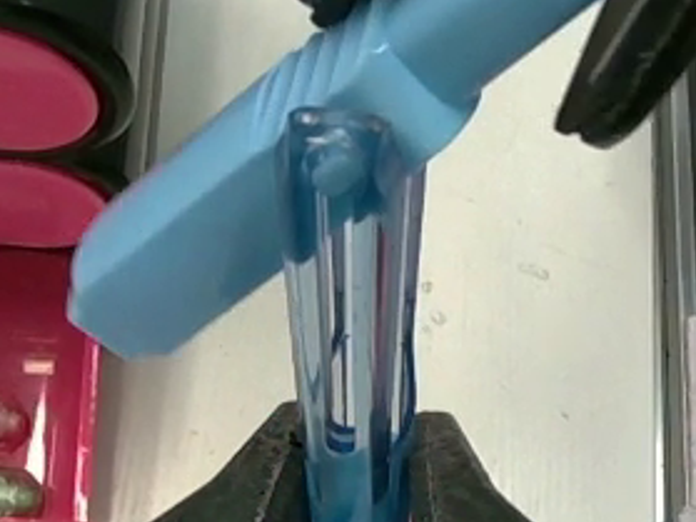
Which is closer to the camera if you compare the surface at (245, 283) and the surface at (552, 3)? The surface at (552, 3), I think.
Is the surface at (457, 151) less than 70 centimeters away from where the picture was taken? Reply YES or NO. YES.
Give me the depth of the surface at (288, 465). Depth: 11.6 centimeters.
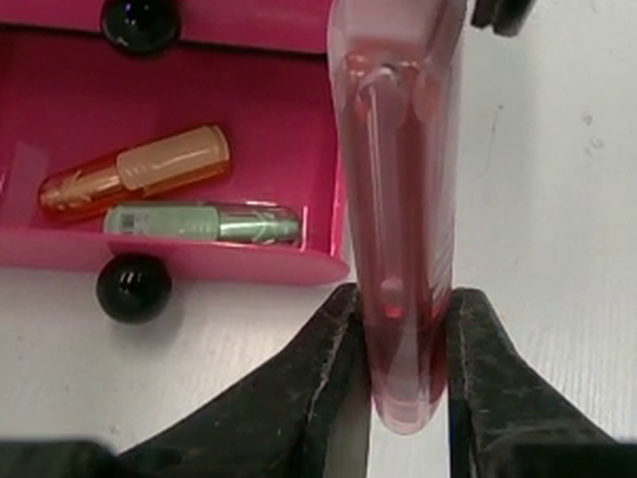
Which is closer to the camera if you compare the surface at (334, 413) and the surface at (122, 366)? The surface at (334, 413), I think.
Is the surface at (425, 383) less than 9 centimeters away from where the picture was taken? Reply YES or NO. NO.
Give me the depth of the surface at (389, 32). Depth: 8.4 centimeters.
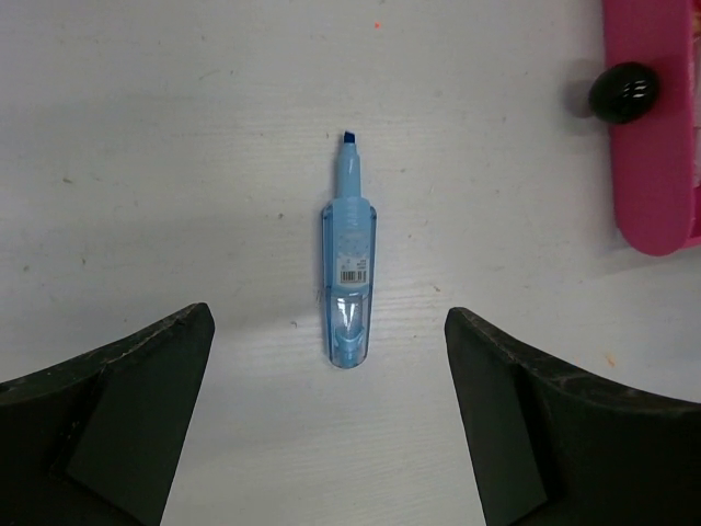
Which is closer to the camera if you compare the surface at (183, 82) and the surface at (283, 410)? The surface at (183, 82), I think.
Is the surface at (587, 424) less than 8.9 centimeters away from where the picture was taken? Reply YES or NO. YES.
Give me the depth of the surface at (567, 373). Depth: 8.7 centimeters.
